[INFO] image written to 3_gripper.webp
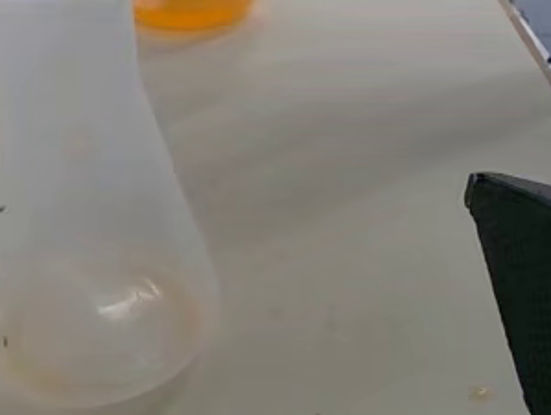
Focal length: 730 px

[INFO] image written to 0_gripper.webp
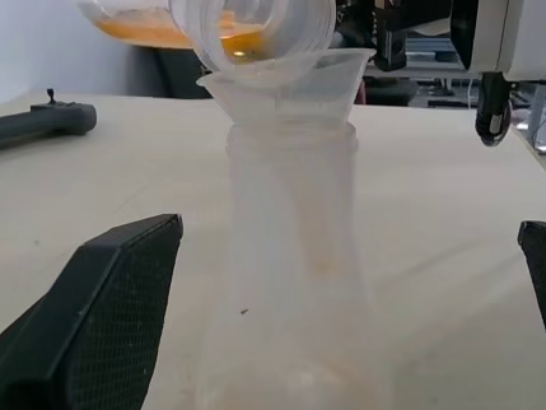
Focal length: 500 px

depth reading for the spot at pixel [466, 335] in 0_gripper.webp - 272mm.
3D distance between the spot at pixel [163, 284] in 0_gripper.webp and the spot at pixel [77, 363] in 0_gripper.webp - 32mm.
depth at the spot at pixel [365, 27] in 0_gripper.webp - 188mm.
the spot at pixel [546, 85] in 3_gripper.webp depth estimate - 416mm.
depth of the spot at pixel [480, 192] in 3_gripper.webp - 108mm.
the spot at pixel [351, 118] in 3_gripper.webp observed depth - 384mm.
